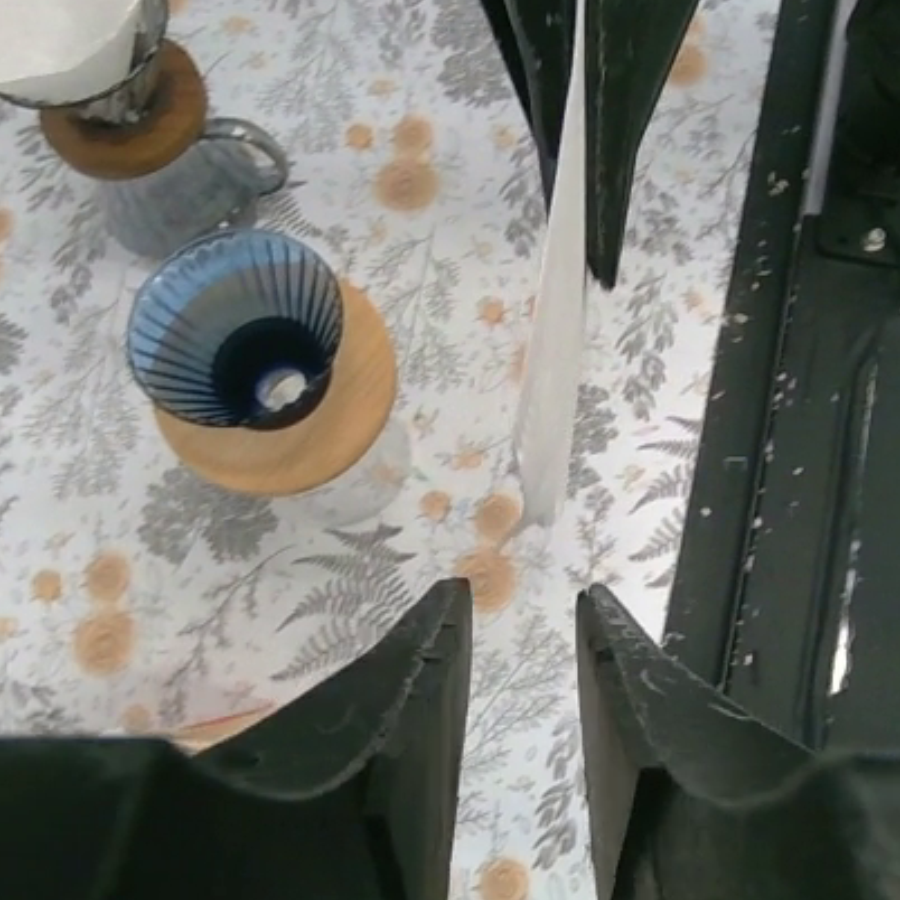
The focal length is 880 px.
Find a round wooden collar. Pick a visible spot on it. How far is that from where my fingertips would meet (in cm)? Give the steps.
Where the fingertips would meet: at (520, 605), depth ≈ 14.9 cm
Round wooden collar: at (113, 153), depth ≈ 51.2 cm
Ahead = object depth − fingertip depth = 51.2 − 14.9 = 36.3 cm
Right of the fingertips ≈ -24.5 cm
Down from the fingertips ≈ -21.9 cm
Distance = √(ahead² + right² + down²) = √(36.3² + (-24.5)² + (-21.9)²) = 49.0 cm
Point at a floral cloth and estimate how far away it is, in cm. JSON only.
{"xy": [23, 567], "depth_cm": 55.5}
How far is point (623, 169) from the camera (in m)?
0.15
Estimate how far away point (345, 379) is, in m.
0.42
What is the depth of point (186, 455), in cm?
41.6
